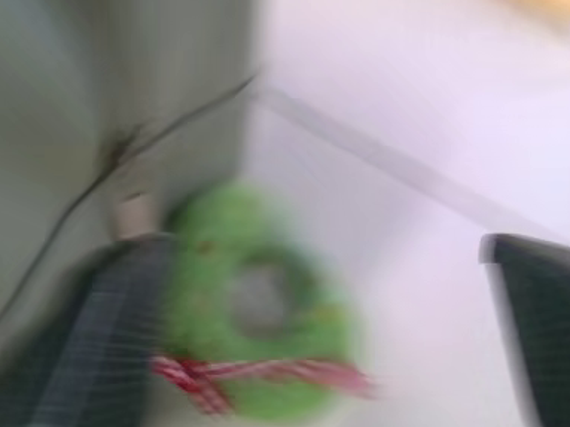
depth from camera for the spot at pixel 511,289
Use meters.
0.095 m
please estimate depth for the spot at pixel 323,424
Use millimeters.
160 mm
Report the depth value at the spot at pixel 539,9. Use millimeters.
314 mm
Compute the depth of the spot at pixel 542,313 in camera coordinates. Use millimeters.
84 mm
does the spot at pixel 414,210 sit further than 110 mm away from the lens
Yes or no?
yes
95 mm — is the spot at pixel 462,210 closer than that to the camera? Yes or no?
no
